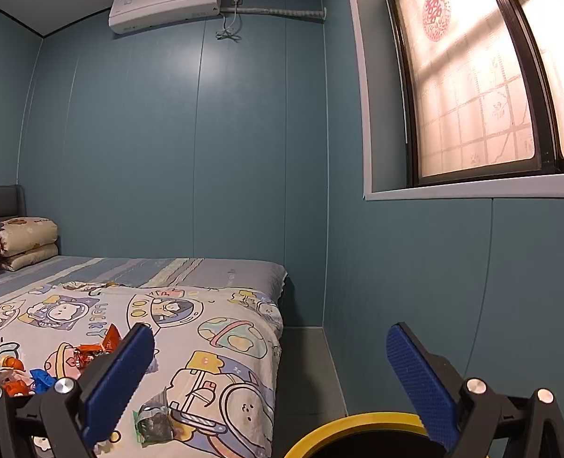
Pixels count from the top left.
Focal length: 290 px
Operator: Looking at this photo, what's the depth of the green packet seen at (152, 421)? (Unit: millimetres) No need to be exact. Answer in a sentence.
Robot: That's 323 mm.
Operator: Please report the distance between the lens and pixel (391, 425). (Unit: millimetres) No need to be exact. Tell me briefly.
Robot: Roughly 315 mm from the viewpoint.
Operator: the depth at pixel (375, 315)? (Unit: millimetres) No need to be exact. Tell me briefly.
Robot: Close to 832 mm.
